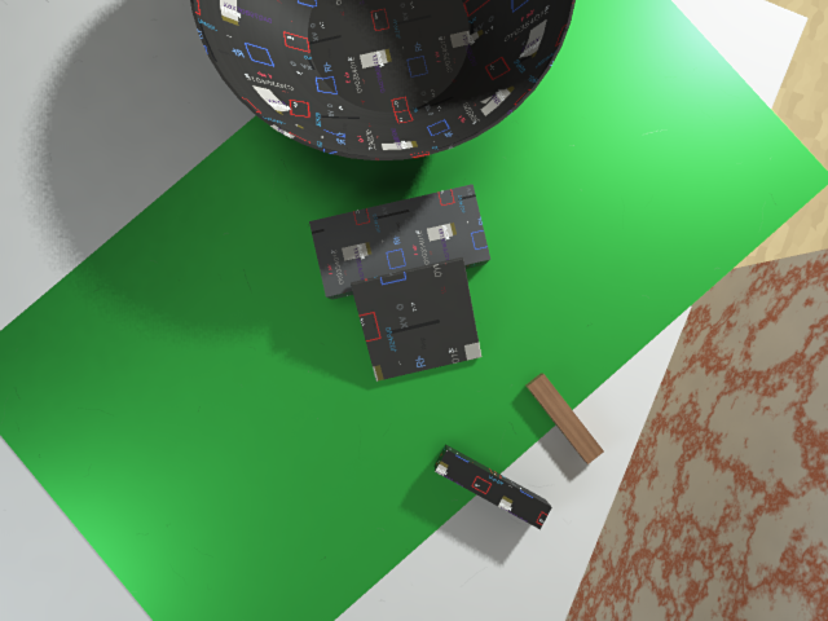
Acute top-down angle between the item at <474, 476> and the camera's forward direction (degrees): 60
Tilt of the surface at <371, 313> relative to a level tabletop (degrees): 24
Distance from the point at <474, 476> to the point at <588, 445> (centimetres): 8
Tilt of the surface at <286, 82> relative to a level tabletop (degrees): 49
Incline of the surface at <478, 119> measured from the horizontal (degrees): 55
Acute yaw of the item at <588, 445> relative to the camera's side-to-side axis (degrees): 52
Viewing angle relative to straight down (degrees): 3
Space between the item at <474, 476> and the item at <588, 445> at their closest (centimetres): 4
